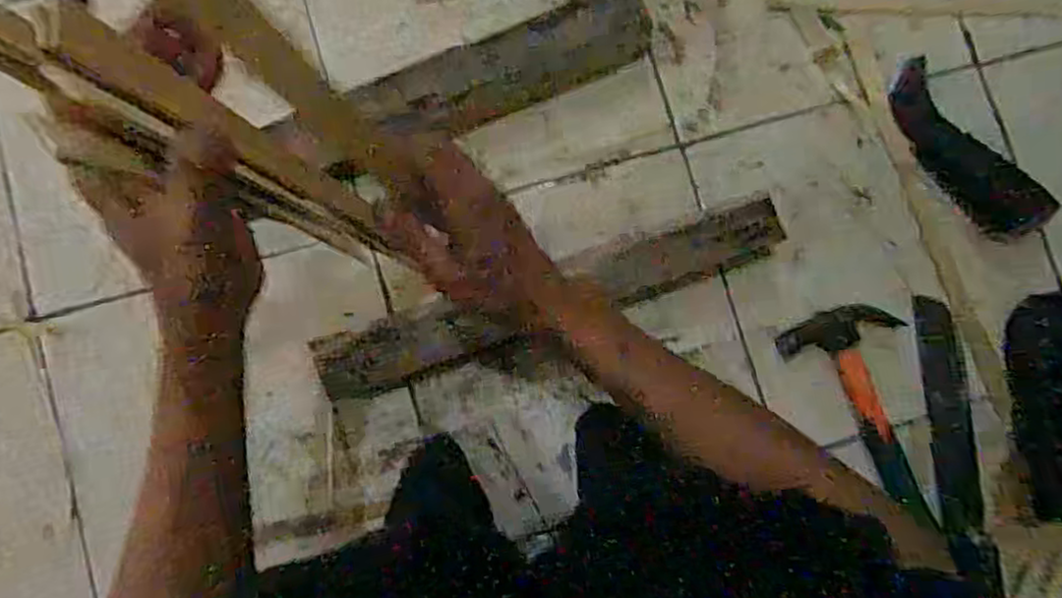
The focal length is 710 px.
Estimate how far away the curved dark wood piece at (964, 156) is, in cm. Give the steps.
Opposite edges: (894, 77), (1035, 229)
Real size: about 18.8 cm
Apparent size = sqrt((1035 - 894)^2 + (229 - 77)^2) = 207 px
Distance = focal length * real size / apparent size = 710 * 18.8 / 207 = 64.5 cm
